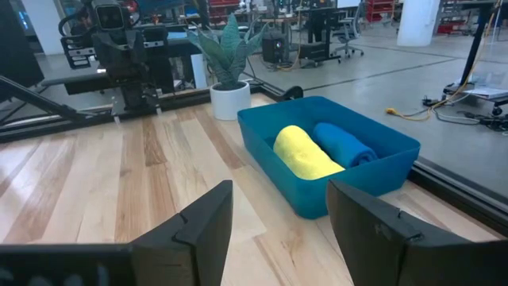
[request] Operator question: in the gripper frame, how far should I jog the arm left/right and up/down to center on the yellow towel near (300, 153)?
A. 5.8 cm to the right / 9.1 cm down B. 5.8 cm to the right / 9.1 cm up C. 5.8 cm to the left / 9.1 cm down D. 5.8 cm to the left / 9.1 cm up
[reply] A
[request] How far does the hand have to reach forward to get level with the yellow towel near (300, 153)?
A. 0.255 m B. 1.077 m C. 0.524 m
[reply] A
